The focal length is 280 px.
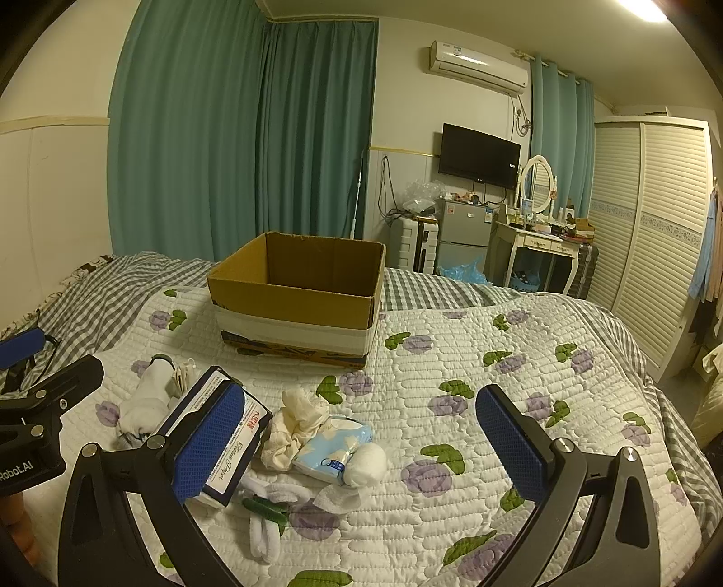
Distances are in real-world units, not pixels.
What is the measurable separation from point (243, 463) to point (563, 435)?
12.87 inches

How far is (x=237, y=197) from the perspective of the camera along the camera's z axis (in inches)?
68.24

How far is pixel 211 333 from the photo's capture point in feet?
1.277

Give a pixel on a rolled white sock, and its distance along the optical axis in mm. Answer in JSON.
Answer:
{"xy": [144, 402], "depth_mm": 216}

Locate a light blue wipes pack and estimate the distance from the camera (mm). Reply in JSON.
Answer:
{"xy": [334, 444], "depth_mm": 240}

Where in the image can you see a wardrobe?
[650, 235]

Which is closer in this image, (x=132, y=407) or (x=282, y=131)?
(x=132, y=407)

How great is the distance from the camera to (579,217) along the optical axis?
1.994m

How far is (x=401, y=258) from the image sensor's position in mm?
1880

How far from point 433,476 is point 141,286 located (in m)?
0.560

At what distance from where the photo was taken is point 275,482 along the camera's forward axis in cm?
21.7

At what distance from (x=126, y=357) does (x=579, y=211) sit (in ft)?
10.378

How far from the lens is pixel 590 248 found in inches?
69.52

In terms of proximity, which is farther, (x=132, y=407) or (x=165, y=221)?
(x=165, y=221)

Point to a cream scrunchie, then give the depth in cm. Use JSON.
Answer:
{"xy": [293, 424], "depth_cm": 25.2}

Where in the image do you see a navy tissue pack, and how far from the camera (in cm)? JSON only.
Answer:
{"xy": [226, 433], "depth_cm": 8.5}

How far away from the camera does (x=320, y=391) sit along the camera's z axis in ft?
1.085

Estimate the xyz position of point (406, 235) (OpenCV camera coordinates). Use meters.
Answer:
(0.309, -0.453, 1.801)

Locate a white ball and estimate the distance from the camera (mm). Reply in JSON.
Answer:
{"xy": [366, 465], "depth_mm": 205}

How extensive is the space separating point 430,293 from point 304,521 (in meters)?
0.457

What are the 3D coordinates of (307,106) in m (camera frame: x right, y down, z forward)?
(-0.421, -1.584, 1.808)

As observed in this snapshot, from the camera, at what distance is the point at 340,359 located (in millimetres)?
357

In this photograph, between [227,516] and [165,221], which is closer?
[227,516]
